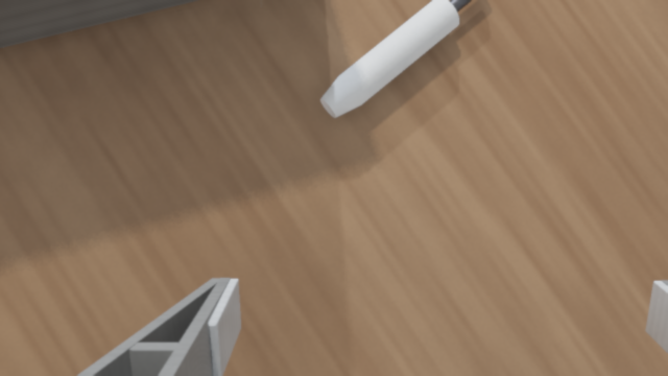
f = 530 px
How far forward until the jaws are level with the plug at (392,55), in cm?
That'd be 3.6 cm.
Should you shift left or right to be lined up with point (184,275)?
Left, that's it.
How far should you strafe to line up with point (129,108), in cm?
7.2 cm to the left.
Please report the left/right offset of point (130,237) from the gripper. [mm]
Maybe 70 mm to the left.
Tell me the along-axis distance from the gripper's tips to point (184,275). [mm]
20 mm forward.
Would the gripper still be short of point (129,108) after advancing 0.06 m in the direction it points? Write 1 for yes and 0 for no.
0
